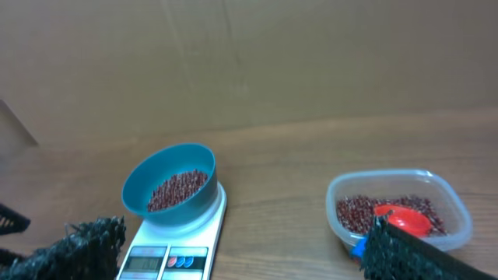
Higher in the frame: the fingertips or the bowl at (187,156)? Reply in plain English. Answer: In the frame, the bowl at (187,156) appears higher than the fingertips.
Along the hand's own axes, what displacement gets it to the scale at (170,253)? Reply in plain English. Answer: Move the gripper 12.4 centimetres to the left, 26.3 centimetres down and 21.7 centimetres forward.
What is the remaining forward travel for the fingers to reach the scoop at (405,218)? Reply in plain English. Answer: 18.7 centimetres in the pointing direction.
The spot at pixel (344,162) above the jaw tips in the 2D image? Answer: Yes.
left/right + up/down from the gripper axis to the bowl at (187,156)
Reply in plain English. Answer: In the end effector's frame, pointing the fingers straight at the bowl at (187,156) calls for a shift of 12.0 centimetres to the left and 17.0 centimetres down.
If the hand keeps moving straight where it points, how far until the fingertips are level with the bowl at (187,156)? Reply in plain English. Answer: That'd be 37.0 centimetres.
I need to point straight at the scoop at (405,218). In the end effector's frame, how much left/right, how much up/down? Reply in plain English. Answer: In the gripper's own frame, pointing the fingers straight at the scoop at (405,218) calls for a shift of 20.9 centimetres to the right and 16.2 centimetres down.
